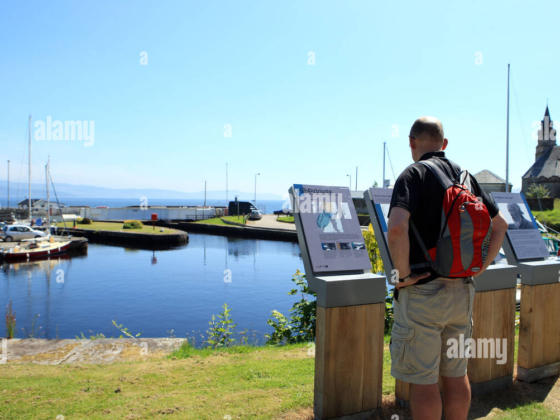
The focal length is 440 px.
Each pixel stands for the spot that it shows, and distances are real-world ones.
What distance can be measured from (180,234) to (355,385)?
140 feet

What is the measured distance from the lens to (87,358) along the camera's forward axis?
698 cm

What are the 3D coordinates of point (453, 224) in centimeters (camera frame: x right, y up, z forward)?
(103, -9, 256)

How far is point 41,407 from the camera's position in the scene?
13.9ft

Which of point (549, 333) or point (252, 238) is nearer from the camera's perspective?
point (549, 333)

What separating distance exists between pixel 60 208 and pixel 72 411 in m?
61.9

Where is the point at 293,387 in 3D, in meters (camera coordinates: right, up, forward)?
(0.14, -1.78, 4.37)

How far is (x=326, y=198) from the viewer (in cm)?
382

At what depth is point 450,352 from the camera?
105 inches

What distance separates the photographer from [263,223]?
54683 mm

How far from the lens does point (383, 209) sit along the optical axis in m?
3.62

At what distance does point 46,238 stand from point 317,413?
3933 cm

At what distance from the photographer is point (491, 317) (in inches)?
158

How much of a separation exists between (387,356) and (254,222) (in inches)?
1969

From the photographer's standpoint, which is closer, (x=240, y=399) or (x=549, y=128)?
(x=240, y=399)

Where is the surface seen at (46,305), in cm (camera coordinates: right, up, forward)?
(-1013, -416, 1985)

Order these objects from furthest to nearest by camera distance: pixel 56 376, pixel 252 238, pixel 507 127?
pixel 252 238 → pixel 507 127 → pixel 56 376

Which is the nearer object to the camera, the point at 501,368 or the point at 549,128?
the point at 501,368

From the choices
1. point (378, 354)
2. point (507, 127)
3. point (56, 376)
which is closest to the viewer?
point (378, 354)

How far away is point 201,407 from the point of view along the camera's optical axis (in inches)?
155

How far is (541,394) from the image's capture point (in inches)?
160

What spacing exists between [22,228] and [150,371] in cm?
3910

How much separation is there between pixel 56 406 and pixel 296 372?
94.5 inches
